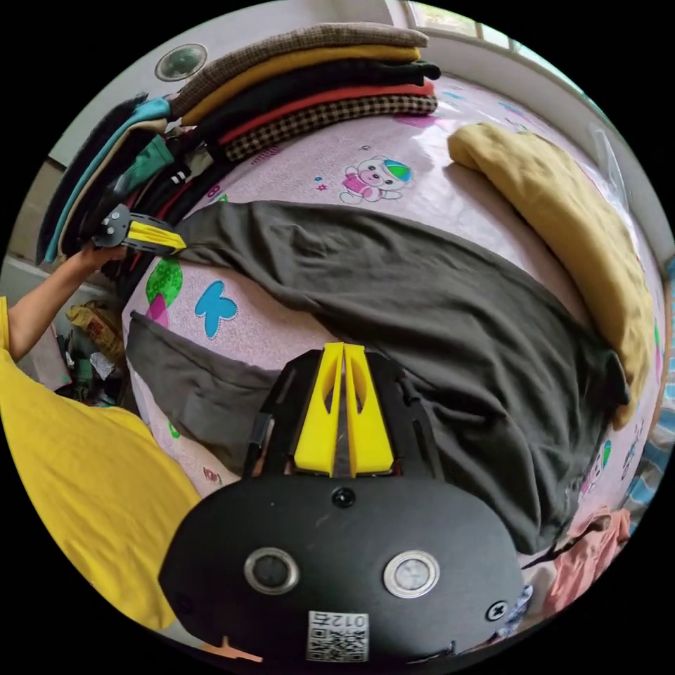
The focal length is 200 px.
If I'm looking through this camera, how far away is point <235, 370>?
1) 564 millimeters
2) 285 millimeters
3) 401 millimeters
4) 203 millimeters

2

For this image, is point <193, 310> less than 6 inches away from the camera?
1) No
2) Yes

1

